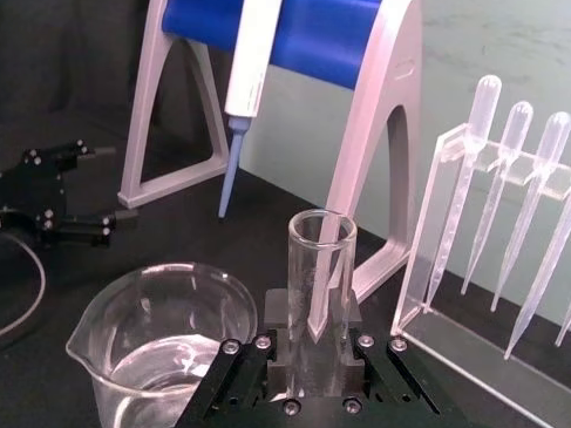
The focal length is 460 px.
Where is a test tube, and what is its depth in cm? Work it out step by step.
Position in the image: (318, 354)
Endpoints: (288, 303), (349, 304)
Size in pixels = √((349 - 288)² + (304 - 303)²) = 61 px
Actual size ≈ 1.8 cm
Depth = focal length · actual size / size in pixels = 460 · 1.8 / 61 = 13.6 cm
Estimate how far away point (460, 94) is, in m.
0.727
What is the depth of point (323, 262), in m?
0.128
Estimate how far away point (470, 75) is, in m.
0.701
